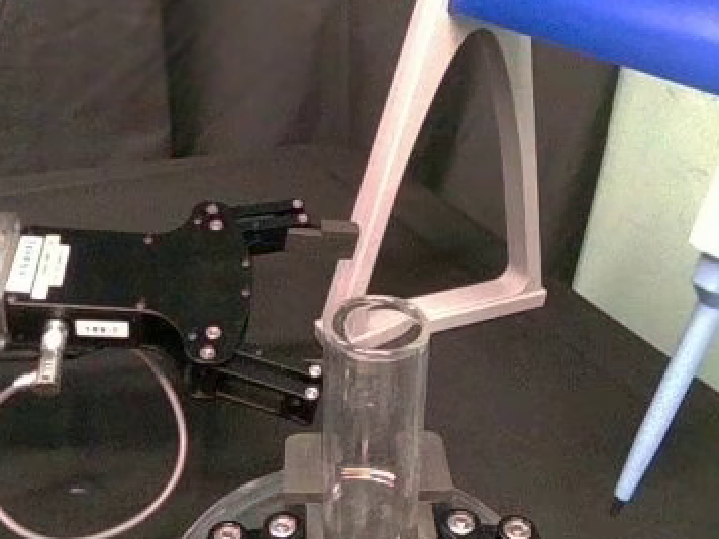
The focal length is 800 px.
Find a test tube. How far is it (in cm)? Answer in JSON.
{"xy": [378, 410], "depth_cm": 12.9}
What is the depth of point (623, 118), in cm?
90.4
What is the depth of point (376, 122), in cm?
85.7
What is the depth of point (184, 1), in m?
0.743
